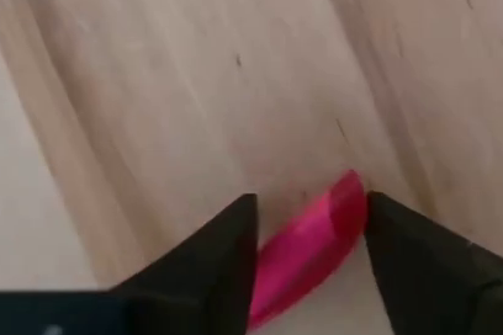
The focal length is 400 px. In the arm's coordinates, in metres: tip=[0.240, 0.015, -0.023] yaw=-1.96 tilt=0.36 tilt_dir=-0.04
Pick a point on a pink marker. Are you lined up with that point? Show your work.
Pink marker: at (305, 251)
Going straight down, the gripper lands at: (315, 214)
Offset right in the picture ~ -0.001 m
Offset up in the picture ~ -0.007 m
Picture right, in the arm's axes = (cos(yaw), sin(yaw)) = (cos(-1.96), sin(-1.96)) = (-0.379, -0.925)
Picture up, in the arm's axes = (-sin(yaw), cos(yaw)) = (0.925, -0.379)
Move = offset right * picture right + offset up * picture up = -0.001 * (-0.379, -0.925) + (-0.007) * (0.925, -0.379) = (-0.006, 0.004) m
Target = tip + move = (0.240, 0.015) + (-0.006, 0.004) = (0.234, 0.019) m
Distance to move = sqrt((-0.006)**2 + 0.004**2) = 0.007 m
Lined up (within 0.02 m)? 0.007 < 0.02, so yes
